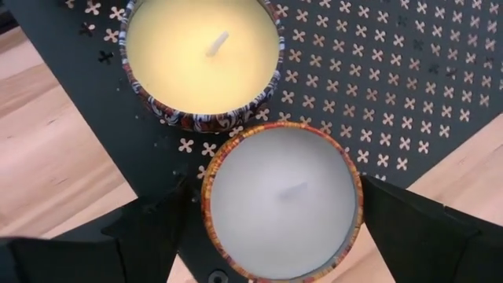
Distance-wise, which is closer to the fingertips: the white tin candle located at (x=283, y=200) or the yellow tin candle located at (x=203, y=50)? The white tin candle.
